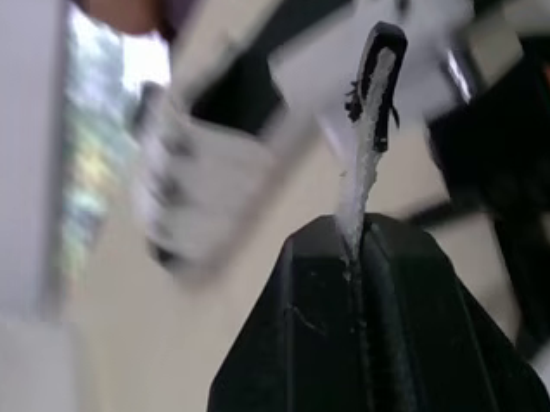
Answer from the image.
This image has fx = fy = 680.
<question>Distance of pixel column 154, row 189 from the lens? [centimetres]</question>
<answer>Approx. 42.4 centimetres.</answer>
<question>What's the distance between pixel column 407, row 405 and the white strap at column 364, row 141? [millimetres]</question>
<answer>Approx. 37 millimetres.</answer>
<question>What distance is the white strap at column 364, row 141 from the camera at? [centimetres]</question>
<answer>Approx. 8.8 centimetres.</answer>
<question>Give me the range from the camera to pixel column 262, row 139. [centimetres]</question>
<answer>Approx. 40.1 centimetres.</answer>
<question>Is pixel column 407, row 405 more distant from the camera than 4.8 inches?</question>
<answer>No.</answer>
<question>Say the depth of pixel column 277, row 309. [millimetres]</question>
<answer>Approx. 73 millimetres.</answer>
